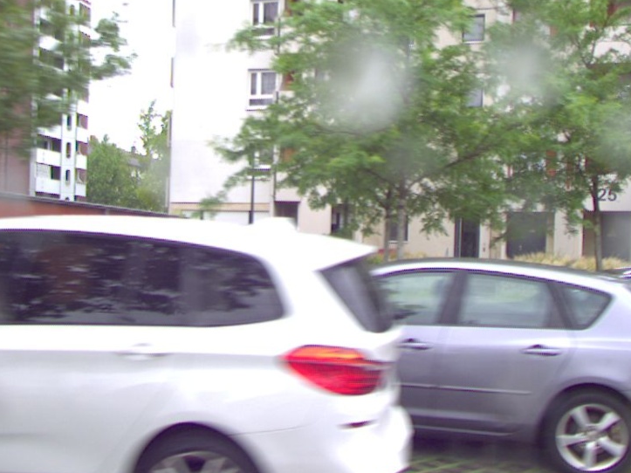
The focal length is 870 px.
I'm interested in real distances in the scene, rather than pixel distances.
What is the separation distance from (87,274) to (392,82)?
10.3 meters

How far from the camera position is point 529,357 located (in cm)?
624

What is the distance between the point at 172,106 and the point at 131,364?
31112 millimetres

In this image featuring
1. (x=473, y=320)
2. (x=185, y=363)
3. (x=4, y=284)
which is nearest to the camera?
(x=185, y=363)

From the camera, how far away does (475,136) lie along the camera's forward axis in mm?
15800

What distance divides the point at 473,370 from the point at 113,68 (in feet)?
19.1

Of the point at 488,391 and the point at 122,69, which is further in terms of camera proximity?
the point at 122,69

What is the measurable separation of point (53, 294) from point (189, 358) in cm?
86

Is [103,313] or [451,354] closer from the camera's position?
[103,313]

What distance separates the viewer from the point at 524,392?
6192 millimetres

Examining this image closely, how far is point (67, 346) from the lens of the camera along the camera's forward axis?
4080mm

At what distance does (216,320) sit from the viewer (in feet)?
13.5

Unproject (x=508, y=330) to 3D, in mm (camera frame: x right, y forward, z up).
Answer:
(1364, 6291, -650)

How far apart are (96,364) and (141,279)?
1.53 feet

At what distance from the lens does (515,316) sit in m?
7.71

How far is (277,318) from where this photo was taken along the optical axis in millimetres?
4052

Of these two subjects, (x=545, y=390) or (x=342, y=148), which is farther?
(x=342, y=148)

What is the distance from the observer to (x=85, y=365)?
160 inches

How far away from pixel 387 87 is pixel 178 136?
70.9 ft

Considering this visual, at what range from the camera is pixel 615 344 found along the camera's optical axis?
6.12 meters

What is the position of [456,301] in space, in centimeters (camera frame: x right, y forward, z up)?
(101, 643, -46)

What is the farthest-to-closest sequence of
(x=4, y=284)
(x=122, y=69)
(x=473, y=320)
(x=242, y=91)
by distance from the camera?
(x=242, y=91)
(x=122, y=69)
(x=473, y=320)
(x=4, y=284)

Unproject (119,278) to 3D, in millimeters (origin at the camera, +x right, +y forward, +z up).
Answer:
(-960, 4158, -199)
